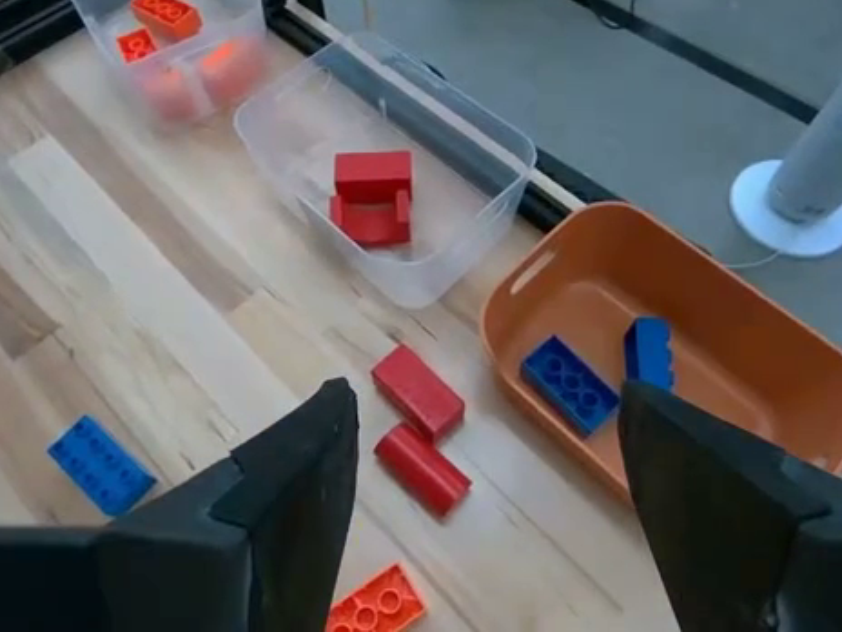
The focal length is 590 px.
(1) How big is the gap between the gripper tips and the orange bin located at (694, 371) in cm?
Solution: 34.9 cm
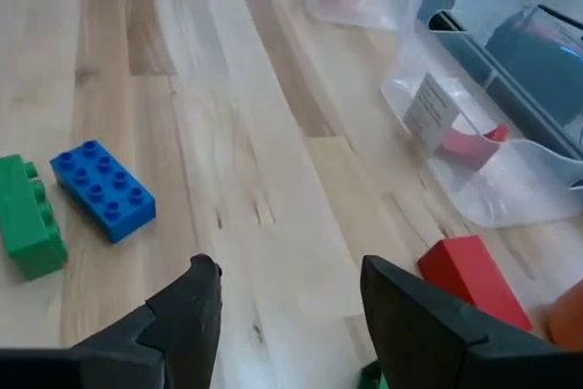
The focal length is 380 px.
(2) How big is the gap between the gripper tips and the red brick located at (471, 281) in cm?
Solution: 15.8 cm
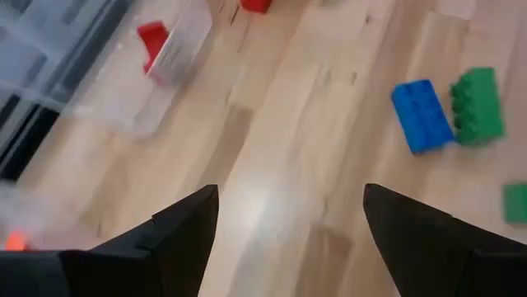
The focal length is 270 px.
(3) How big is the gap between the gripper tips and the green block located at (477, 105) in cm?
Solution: 21.9 cm
